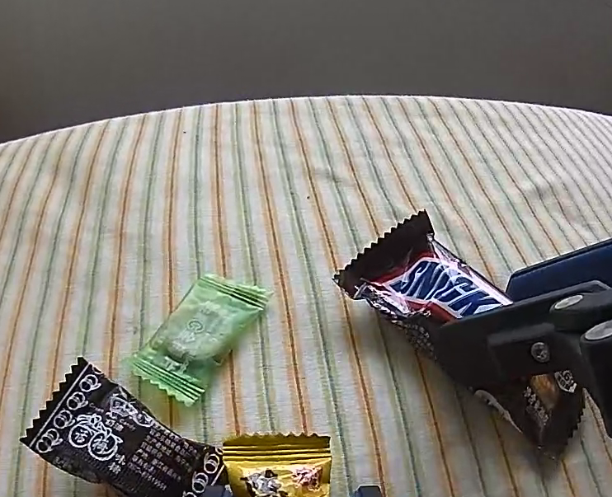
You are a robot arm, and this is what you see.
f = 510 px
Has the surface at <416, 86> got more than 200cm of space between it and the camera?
No

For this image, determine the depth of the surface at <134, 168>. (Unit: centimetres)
21.0cm

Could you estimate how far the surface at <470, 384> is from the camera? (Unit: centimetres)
12.7cm

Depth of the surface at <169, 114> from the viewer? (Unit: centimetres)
24.7cm

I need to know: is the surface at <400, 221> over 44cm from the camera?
No

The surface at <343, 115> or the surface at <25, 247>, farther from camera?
The surface at <343, 115>

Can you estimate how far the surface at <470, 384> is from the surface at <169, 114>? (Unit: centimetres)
19.5cm

